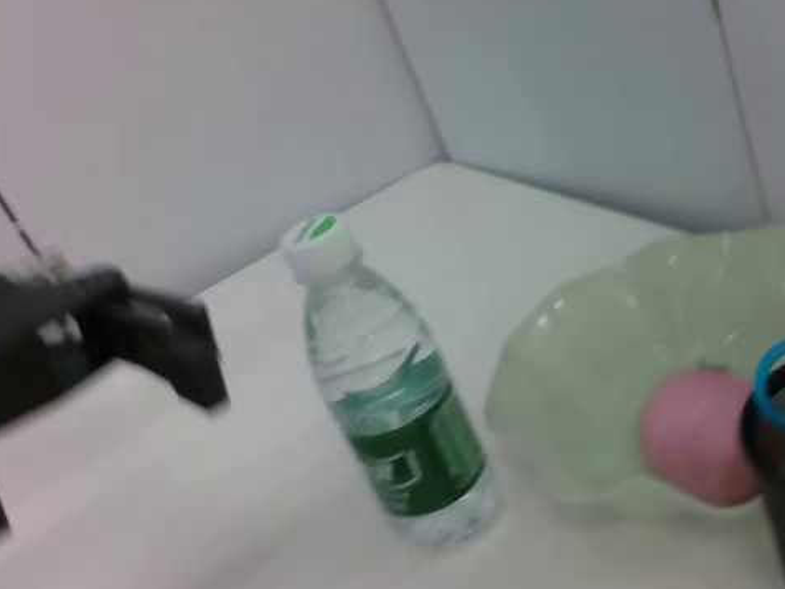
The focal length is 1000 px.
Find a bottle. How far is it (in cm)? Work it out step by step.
Pixel: (394, 413)
Edge pixels: (305, 221), (464, 540)
Span in pixels = √((464 - 305)² + (540 - 221)²) = 356 px
True span ≈ 17.8 cm
Distance = focal length × true span / span in pixels = 1000 × 17.8 / 356 = 50.0 cm
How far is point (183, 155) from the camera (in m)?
0.86
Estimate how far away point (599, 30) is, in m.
0.68
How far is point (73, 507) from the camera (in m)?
0.65
